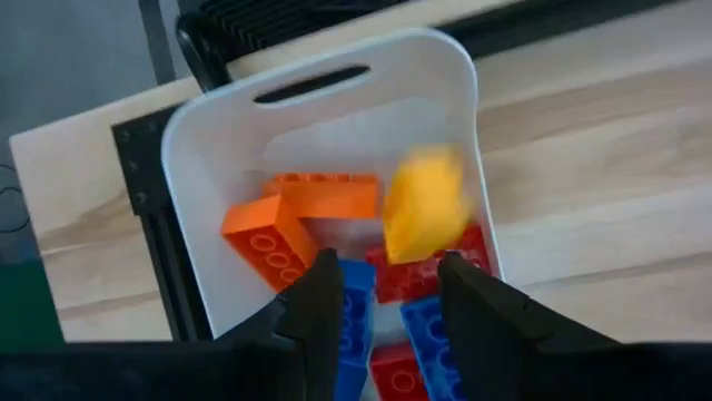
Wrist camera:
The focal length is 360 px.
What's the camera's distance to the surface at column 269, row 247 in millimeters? 189
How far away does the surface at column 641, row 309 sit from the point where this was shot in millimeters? 203
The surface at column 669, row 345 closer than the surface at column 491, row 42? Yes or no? yes
